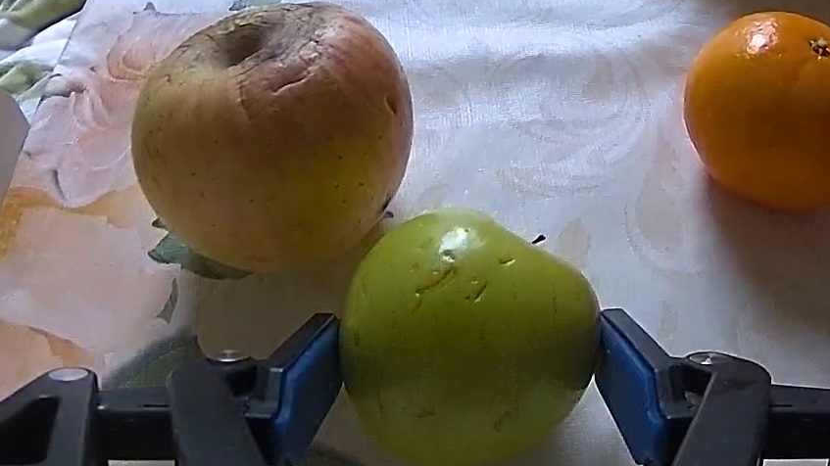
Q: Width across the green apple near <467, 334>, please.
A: 47 millimetres
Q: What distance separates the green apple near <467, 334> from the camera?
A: 122 millimetres
